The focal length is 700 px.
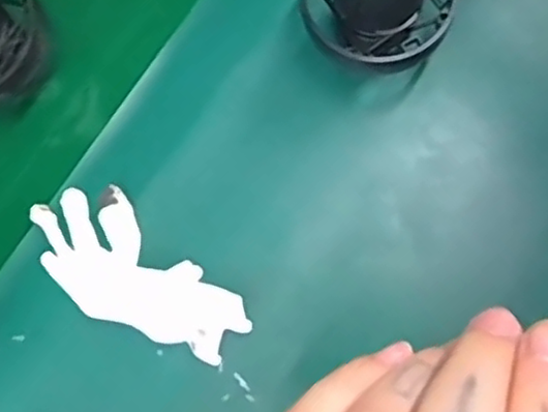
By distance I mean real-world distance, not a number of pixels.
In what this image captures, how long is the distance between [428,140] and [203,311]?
194 millimetres

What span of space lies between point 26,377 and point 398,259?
0.866 feet

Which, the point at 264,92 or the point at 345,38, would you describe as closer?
the point at 345,38

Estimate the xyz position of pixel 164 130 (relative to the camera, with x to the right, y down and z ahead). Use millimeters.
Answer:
(-78, -54, 506)

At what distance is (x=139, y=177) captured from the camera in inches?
19.52

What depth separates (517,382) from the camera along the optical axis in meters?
0.152

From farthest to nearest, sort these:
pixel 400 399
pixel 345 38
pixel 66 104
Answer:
1. pixel 66 104
2. pixel 345 38
3. pixel 400 399

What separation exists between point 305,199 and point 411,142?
0.084 m

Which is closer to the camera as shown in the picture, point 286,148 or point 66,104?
point 286,148

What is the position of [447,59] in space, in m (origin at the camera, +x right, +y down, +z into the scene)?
(0.126, -0.106, 0.505)

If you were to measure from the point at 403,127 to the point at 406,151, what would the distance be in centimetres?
1.8

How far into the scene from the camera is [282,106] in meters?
0.509

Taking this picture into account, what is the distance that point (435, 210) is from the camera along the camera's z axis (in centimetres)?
47.4

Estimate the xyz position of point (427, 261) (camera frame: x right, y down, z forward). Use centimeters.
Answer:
(10.3, 3.7, 46.9)

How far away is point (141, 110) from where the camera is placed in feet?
1.669

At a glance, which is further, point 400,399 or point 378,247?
point 378,247

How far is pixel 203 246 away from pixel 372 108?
15.6 centimetres

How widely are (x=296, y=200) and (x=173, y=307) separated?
0.113 m

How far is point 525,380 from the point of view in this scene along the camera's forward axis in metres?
0.151

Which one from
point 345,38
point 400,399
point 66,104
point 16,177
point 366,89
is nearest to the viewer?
point 400,399

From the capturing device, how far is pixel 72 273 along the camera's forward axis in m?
0.476

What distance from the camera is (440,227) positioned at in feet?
1.543

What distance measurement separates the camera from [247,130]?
0.506 m
